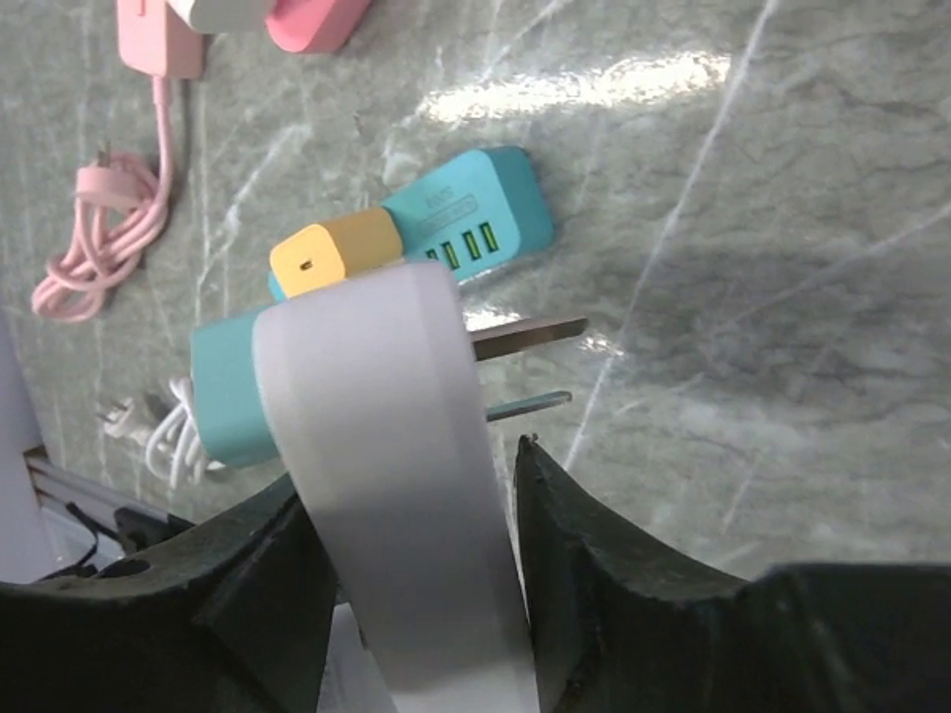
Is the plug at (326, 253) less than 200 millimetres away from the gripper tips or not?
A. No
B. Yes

B.

